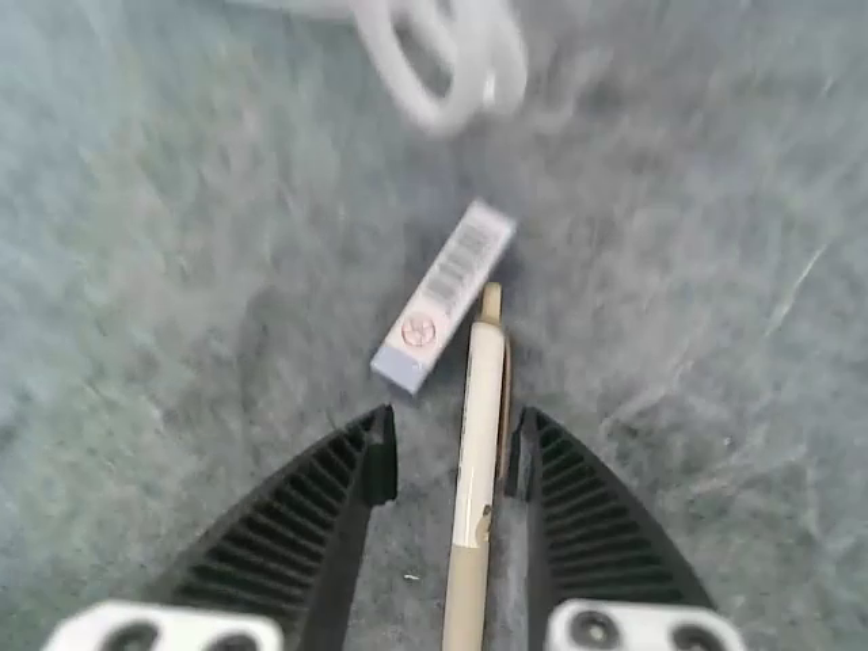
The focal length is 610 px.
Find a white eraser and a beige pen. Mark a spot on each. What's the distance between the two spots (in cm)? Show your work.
White eraser: at (444, 297), depth ≈ 18.0 cm
Beige pen: at (475, 434), depth ≈ 17.2 cm
Difference in the image plane ≈ 4.0 cm
Depth difference = 18.0 − 17.2 = 0.8 cm
Distance = √(difference in the image plane² + depth difference²) = √(4.0² + 0.8²) = 4.1 cm
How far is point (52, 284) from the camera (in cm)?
20.2
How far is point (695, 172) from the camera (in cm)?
20.4
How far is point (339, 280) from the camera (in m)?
0.199
